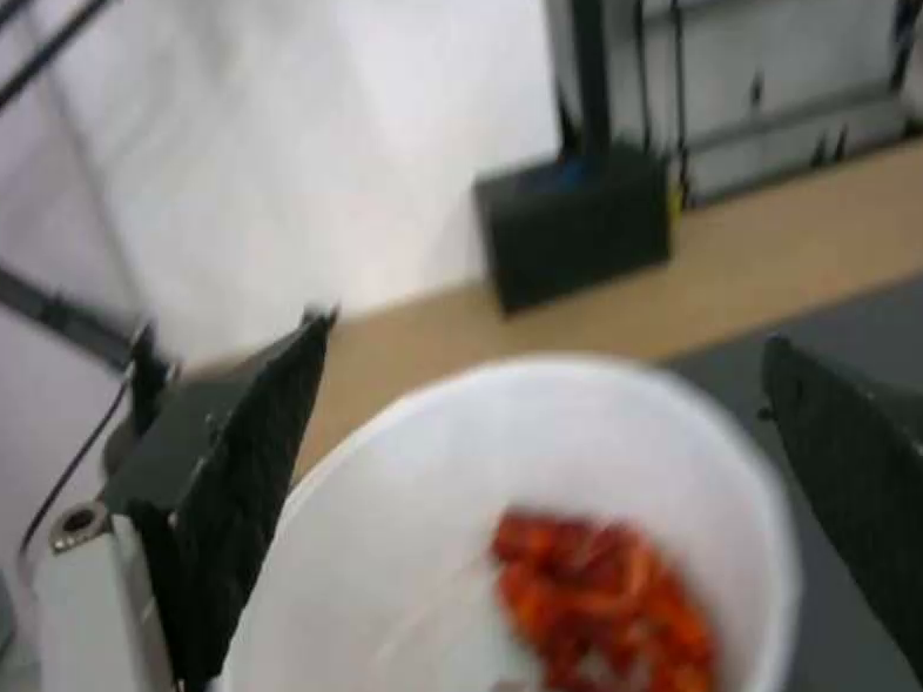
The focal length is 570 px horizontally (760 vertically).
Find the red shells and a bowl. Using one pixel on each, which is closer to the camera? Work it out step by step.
Red shells: at (604, 610), depth ≈ 29.4 cm
Bowl: at (429, 589), depth ≈ 33.5 cm
Compare the depths: 29.4 < 33.5
Closer to the camera: red shells
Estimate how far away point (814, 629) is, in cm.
29.7
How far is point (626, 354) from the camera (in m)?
0.533
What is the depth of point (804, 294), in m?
0.543
